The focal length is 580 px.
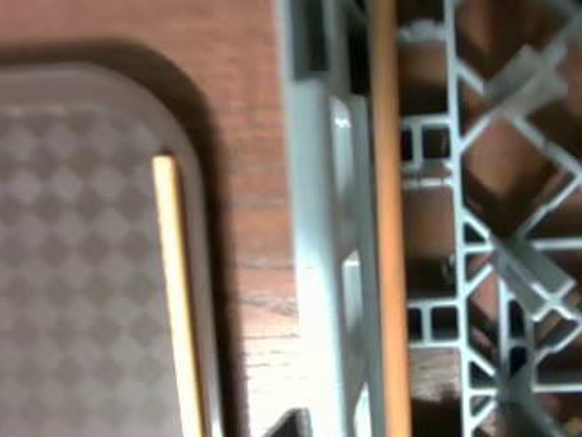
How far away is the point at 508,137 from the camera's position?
0.677 feet

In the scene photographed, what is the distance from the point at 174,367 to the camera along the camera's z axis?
9.93 inches

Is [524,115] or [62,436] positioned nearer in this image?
[524,115]

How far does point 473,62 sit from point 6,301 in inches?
8.56

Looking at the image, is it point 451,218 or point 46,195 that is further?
point 46,195

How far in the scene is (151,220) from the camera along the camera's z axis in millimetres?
248

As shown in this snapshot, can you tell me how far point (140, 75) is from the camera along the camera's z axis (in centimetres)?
24.5

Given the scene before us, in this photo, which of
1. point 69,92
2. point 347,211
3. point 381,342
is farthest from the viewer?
point 69,92

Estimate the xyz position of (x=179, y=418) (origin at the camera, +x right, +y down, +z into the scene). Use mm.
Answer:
(-46, 86, 254)

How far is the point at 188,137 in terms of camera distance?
242 millimetres

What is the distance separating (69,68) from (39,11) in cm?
2.6

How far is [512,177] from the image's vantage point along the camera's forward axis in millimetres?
208

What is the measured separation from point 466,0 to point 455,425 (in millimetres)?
165

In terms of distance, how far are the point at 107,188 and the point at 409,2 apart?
0.141 metres

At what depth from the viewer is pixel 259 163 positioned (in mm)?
237

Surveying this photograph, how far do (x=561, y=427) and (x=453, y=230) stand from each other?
0.087 meters

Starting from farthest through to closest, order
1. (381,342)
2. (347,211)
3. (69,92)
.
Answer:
(69,92), (381,342), (347,211)

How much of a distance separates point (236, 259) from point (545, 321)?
12.6cm

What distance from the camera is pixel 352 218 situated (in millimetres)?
163

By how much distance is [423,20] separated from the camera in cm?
20.7

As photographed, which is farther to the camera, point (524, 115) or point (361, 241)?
point (524, 115)

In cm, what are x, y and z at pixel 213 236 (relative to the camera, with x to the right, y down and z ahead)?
(-3.0, 0.7, 24.5)

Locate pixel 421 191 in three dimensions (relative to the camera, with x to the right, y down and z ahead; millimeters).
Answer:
(50, -10, 215)
